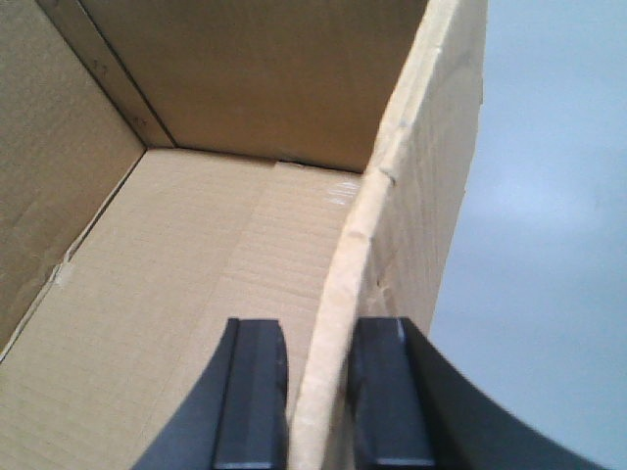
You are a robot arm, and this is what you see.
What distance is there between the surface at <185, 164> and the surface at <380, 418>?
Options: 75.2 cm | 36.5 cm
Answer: 36.5 cm
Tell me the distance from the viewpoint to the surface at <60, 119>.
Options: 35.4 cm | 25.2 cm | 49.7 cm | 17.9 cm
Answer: 35.4 cm
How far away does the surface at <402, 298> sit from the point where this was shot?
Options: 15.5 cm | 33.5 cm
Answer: 15.5 cm
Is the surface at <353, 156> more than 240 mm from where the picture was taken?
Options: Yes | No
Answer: Yes
